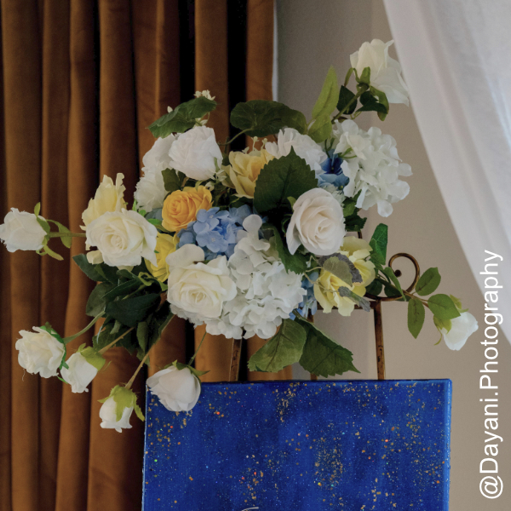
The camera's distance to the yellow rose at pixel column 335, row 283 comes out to 73 cm.
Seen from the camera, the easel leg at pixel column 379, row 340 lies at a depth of 90 cm.
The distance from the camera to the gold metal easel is 90 cm.
